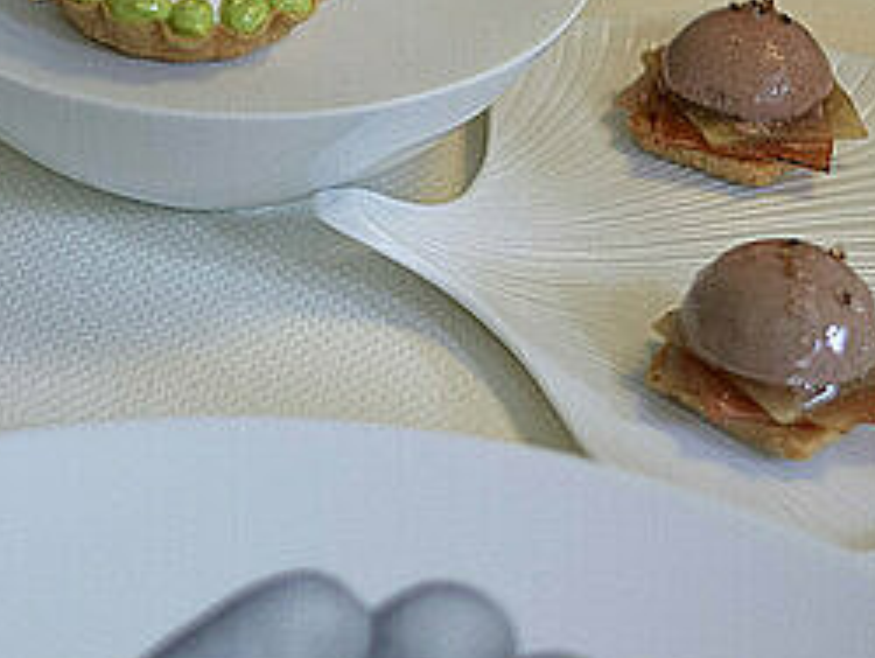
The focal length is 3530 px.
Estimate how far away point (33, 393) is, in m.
0.568
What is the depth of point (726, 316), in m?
0.553
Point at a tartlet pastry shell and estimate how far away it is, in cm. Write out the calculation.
Pixel: (169, 40)
Endpoints: (68, 22), (306, 22)
Apparent size = 306 − 68 = 238 px
Actual size ≈ 3.9 cm
Distance = focal length × actual size / apparent size = 3530 × 3.9 / 238 = 57.8 cm
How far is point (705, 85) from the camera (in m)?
0.612
